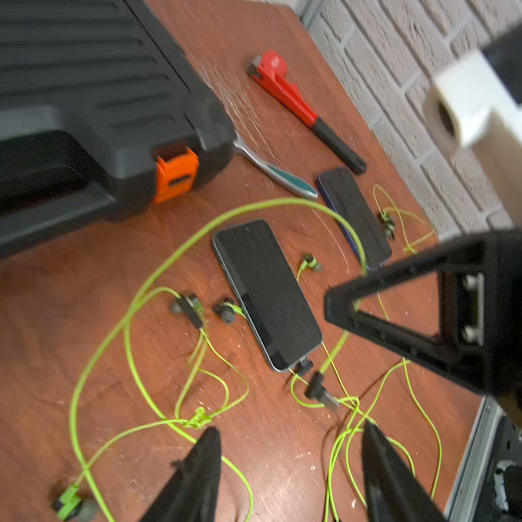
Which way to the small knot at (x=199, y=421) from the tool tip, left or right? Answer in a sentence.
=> For alignment with the small knot at (x=199, y=421), the direction of travel is left.
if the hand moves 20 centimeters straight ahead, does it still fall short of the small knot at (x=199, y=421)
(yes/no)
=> No
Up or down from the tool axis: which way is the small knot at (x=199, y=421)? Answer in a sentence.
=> In gripper coordinates, pointing straight at the small knot at (x=199, y=421) requires the gripper to move down.
